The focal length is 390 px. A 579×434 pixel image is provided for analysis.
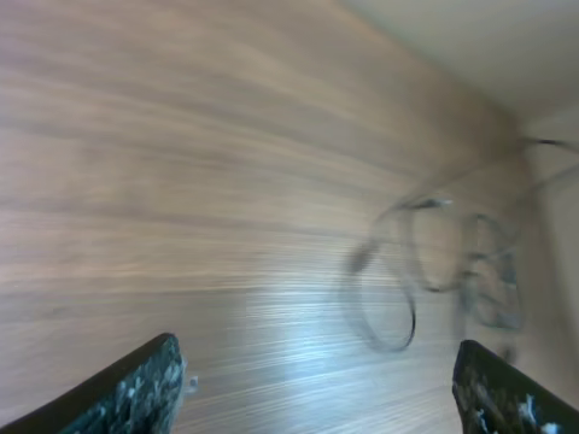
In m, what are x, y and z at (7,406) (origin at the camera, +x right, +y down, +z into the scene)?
(-0.152, 0.103, 0.225)

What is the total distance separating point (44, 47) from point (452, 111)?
1.962ft

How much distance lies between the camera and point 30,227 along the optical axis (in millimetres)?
252

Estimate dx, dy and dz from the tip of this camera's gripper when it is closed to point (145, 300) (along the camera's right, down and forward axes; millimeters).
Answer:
(-107, 24, 186)

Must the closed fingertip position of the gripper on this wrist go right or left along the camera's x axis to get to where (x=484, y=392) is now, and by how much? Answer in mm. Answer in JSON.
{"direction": "right", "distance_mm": 34}

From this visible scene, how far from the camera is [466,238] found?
0.579 m

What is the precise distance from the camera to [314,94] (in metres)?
0.446

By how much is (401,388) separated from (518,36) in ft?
1.957

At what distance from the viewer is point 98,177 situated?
0.284 metres

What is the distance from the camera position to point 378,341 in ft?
1.339

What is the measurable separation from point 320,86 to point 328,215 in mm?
158

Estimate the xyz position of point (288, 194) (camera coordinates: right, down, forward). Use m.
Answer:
(0.000, -0.022, 0.385)

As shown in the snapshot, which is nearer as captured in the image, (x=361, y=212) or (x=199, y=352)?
(x=199, y=352)

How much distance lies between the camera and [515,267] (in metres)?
0.665

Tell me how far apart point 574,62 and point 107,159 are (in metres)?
0.821

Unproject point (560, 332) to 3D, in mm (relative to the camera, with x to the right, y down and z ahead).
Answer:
(533, 227, 720)

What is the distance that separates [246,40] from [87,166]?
213 mm

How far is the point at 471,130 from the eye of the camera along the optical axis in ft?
2.271

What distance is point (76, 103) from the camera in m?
0.288

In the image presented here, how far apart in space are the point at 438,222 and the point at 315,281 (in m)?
0.255

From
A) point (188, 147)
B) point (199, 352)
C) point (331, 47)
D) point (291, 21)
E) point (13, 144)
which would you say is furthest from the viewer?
point (331, 47)

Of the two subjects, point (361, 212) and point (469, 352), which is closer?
point (469, 352)

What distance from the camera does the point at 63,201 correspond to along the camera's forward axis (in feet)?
0.875

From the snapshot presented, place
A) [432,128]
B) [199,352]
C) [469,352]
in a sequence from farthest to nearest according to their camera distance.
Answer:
[432,128]
[199,352]
[469,352]

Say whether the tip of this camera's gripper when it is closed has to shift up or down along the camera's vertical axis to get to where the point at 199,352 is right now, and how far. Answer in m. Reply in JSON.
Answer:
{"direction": "down", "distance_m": 0.066}

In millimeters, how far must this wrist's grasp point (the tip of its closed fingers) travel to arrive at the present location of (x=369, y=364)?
328

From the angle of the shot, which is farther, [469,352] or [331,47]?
[331,47]
